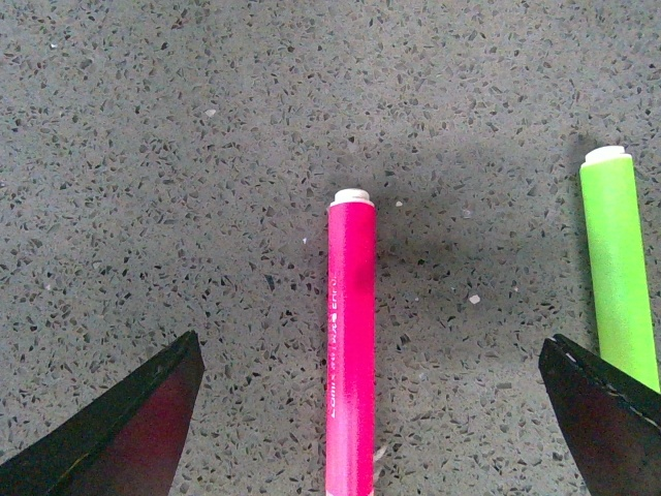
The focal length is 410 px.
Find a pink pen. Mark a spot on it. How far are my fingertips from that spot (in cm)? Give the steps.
Where the fingertips would meet: at (363, 345), depth ≈ 10.0 cm
Pink pen: at (352, 214), depth ≈ 13.0 cm
Ahead = object depth - fingertip depth = 13.0 - 10.0 = 3.0 cm
Right of the fingertips ≈ -0.1 cm
Down from the fingertips ≈ -3.5 cm
Distance = sqrt(ahead^2 + right^2 + down^2) = sqrt(3.0^2 + (-0.1)^2 + (-3.5)^2) = 4.6 cm
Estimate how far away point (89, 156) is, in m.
0.150
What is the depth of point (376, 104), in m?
0.148
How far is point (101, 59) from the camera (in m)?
0.155
